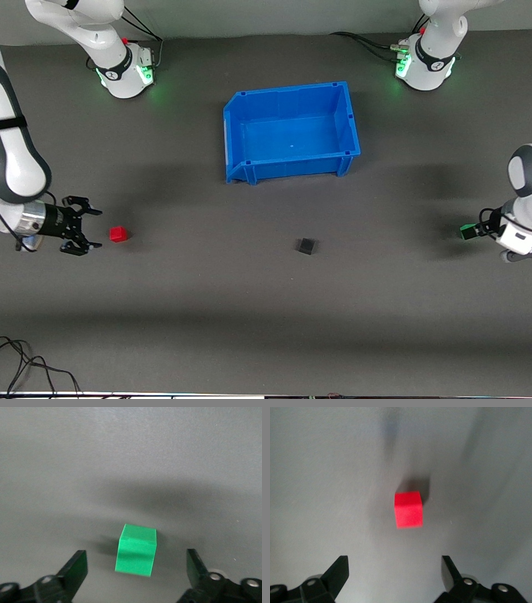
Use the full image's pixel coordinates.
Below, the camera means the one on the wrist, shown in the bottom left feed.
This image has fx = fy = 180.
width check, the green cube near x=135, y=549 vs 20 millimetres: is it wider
yep
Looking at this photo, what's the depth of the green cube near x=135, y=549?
It's roughly 0.162 metres from the lens.
